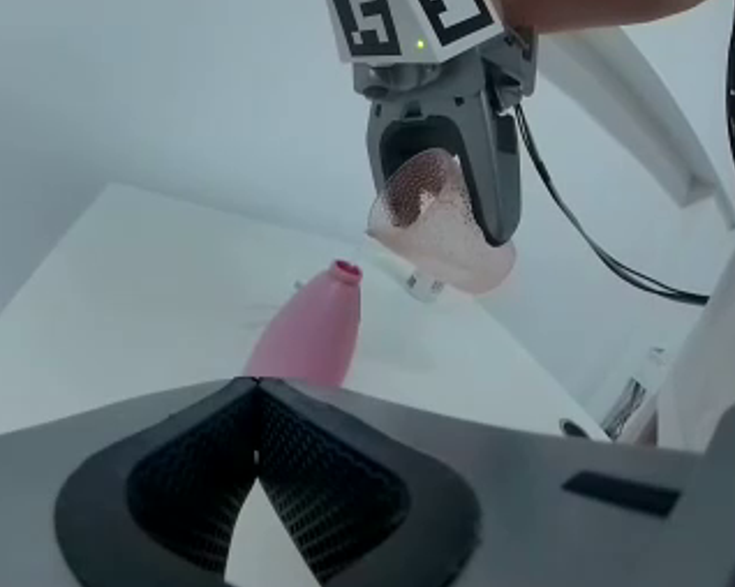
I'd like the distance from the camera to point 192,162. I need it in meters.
0.592 m.
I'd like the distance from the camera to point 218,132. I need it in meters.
0.579 m.
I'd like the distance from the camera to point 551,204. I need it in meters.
1.033 m.
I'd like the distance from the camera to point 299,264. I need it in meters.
0.596 m.
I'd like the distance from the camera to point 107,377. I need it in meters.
0.241 m.
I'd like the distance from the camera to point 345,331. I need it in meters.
0.295 m.
